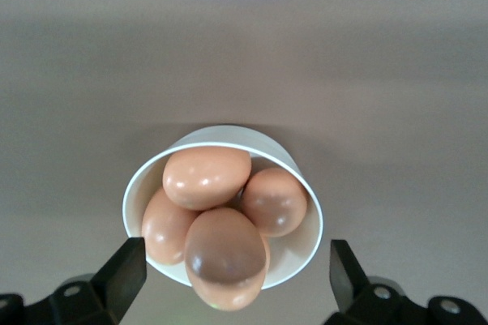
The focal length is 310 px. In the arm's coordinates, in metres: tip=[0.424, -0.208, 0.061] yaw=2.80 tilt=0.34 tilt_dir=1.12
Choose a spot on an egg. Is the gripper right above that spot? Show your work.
Egg: pixel (226, 258)
Going straight down, the gripper lands at: (242, 233)
Offset right in the picture ≈ -0.007 m
Offset up in the picture ≈ -0.007 m
Picture right, in the arm's axes = (cos(yaw), sin(yaw)) = (cos(2.80), sin(2.80)) = (-0.942, 0.335)
Picture up, in the arm's axes = (-sin(yaw), cos(yaw)) = (-0.335, -0.942)
Move = offset right × picture right + offset up × picture up = -0.007 × (-0.942, 0.335) + (-0.007) × (-0.335, -0.942) = (0.009, 0.004) m
Goal = tip + move = (0.424, -0.208) + (0.009, 0.004) = (0.433, -0.204) m
Length of the move = √(0.009² + 0.004²) = 0.010 m
Lined up (within 0.02 m)? 0.010 < 0.02, so yes
